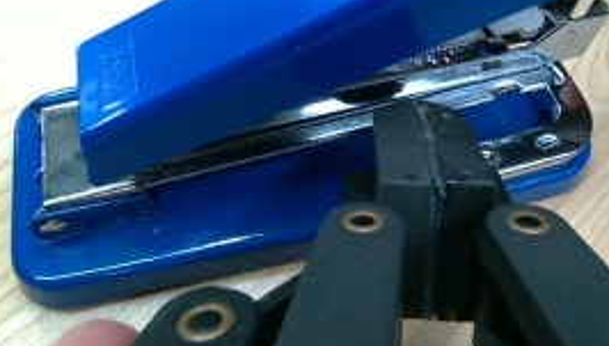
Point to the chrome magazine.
column 429, row 74

